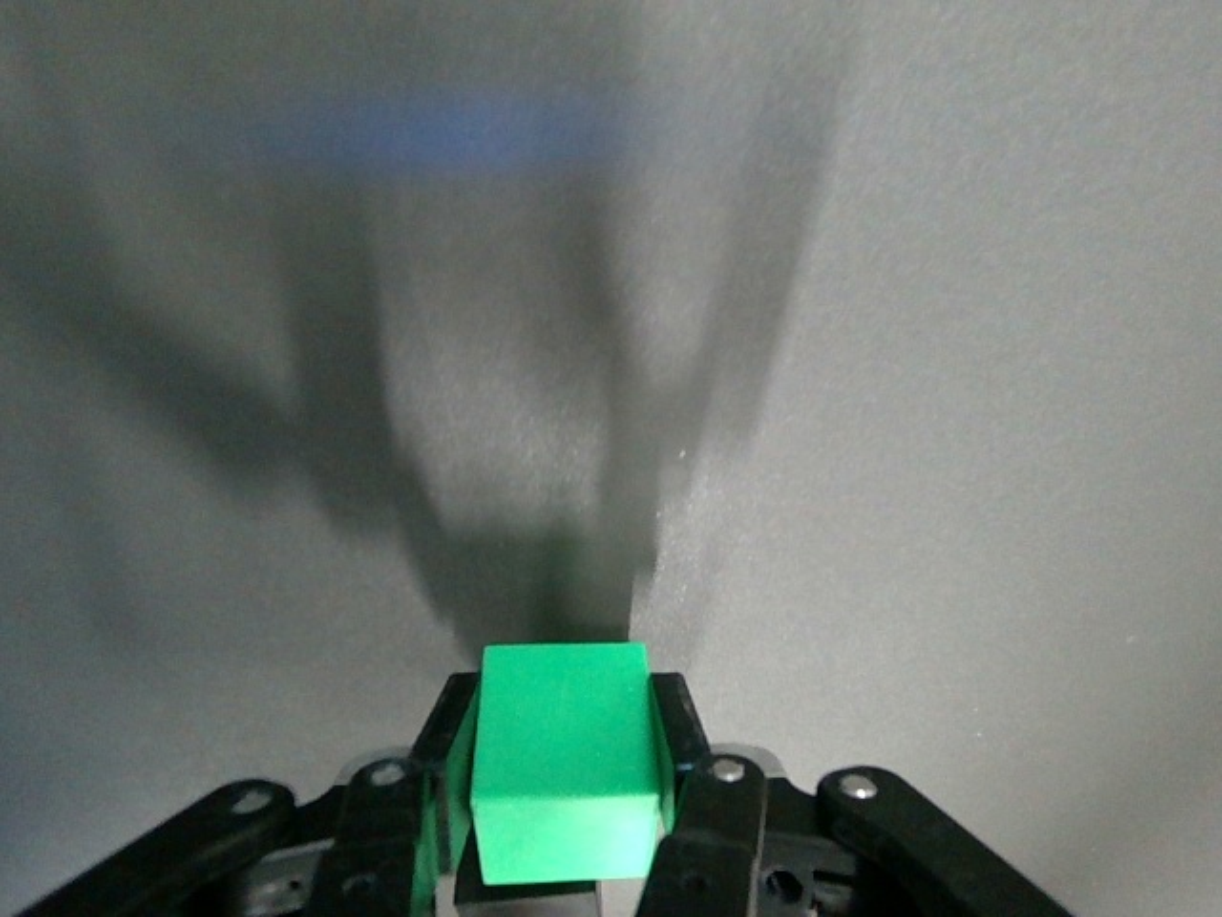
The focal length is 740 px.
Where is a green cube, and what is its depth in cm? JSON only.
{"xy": [566, 784], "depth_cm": 13.5}
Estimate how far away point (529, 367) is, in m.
0.133
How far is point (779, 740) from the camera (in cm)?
20.3
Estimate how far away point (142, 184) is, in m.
0.111
